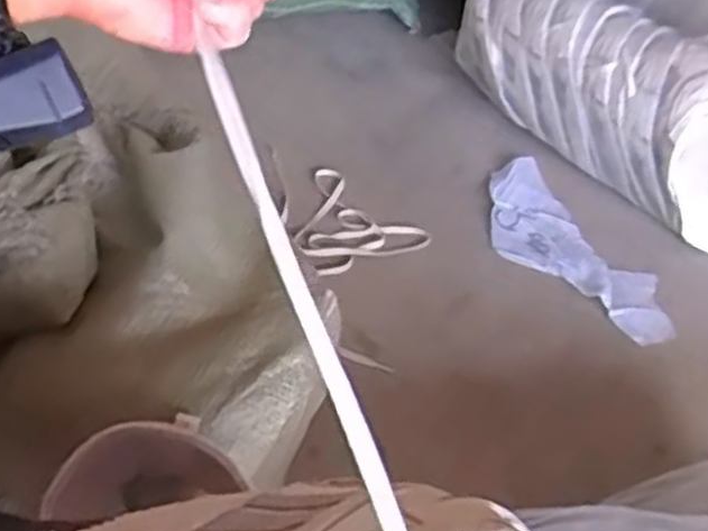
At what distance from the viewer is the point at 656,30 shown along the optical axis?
98.6 centimetres

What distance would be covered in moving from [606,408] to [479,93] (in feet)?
1.758

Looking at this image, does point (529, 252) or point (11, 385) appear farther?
point (529, 252)

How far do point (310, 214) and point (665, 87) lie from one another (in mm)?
433

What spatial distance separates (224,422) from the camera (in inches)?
22.95

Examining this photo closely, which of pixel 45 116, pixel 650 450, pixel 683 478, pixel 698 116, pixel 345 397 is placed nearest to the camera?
pixel 345 397

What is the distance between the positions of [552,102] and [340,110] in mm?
289

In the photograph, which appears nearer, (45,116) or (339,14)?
(45,116)

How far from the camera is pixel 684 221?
1006 mm

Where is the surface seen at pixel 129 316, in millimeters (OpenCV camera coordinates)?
(-160, 36, 612)

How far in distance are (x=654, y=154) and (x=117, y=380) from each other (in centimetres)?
66.0

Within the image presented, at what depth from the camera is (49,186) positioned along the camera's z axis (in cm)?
61.5

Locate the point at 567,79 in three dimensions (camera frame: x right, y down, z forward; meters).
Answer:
(0.258, -0.225, 1.026)

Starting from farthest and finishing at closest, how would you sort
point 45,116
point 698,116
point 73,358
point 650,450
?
point 698,116 > point 650,450 > point 73,358 > point 45,116

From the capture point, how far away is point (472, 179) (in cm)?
109.0

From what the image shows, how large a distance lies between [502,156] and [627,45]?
21.1 centimetres

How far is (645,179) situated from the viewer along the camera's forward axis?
991 mm

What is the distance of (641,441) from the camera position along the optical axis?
81.6cm

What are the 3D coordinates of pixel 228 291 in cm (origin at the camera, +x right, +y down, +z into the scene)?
(-9.7, 2.0, 65.9)

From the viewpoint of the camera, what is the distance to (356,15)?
1.282 metres

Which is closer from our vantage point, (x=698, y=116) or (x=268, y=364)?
(x=268, y=364)

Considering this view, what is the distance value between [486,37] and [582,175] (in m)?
0.226

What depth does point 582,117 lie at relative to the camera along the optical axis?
40.56 inches
